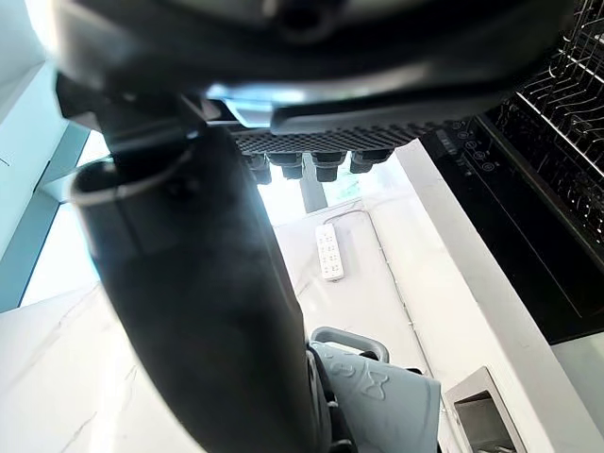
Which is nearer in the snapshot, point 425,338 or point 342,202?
point 425,338

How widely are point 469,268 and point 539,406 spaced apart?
0.424 ft

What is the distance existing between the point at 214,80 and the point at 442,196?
14.30 inches

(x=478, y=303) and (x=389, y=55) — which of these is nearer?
(x=389, y=55)

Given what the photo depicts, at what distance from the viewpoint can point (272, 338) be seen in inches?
2.43

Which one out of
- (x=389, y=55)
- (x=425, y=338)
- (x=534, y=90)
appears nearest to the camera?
(x=389, y=55)

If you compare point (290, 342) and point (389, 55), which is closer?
point (389, 55)

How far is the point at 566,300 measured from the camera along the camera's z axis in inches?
11.28

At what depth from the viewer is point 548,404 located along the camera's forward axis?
0.229 meters

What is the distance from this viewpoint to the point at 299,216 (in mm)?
1134

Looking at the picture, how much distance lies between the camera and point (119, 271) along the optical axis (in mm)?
46

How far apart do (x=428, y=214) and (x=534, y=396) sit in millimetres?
202

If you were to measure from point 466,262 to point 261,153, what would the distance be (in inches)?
11.04

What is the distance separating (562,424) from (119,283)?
0.325 metres

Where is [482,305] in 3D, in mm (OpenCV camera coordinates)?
(175, 72, 282)

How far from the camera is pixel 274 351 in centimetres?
6.2

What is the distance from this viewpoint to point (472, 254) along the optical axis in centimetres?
31.0

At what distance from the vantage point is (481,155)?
0.406 m

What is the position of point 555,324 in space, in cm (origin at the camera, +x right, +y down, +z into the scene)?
(24.6, 9.1, 27.8)

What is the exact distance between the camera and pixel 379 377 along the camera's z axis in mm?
150

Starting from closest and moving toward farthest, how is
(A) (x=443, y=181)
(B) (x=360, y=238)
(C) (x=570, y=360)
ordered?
(C) (x=570, y=360) → (A) (x=443, y=181) → (B) (x=360, y=238)

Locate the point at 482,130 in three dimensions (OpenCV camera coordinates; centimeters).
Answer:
(26.6, -15.4, 42.7)

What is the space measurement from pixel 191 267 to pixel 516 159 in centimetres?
47.0
